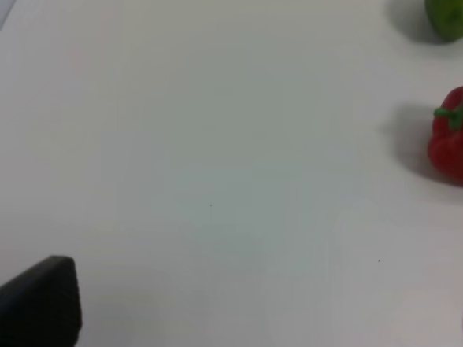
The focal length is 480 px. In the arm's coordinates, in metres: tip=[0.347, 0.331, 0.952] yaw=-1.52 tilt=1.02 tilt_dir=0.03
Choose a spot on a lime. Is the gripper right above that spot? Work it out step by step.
Lime: at (462, 8)
Going straight down, the gripper lands: below the image
Gap right in the image ≈ 0.181 m
Gap up in the image ≈ 0.310 m
Image right, in the arm's axes = (cos(yaw), sin(yaw)) = (cos(-1.52), sin(-1.52)) = (0.051, -0.999)
Image up, in the arm's axes = (-sin(yaw), cos(yaw)) = (0.999, 0.051)
Move = gap right · image right + gap up · image up = 0.181 · (0.051, -0.999) + 0.310 · (0.999, 0.051) = (0.319, -0.165) m
Goal = tip + move = (0.347, 0.331) + (0.319, -0.165) = (0.666, 0.166) m
Distance to move = √(0.319² + (-0.165)²) = 0.359 m
Lined up (within 0.02 m)? 0.359 ≥ 0.02, so no
